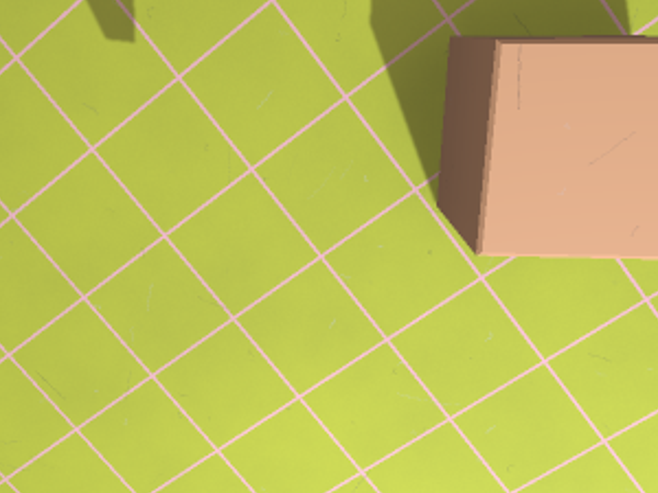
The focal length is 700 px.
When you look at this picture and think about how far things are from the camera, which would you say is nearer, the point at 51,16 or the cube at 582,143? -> the cube at 582,143
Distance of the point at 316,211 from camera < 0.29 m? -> yes
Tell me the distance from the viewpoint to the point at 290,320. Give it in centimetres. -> 22.1 cm
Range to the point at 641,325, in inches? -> 8.9 in
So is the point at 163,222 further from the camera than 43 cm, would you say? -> no
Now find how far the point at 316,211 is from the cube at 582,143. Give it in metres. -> 0.078 m
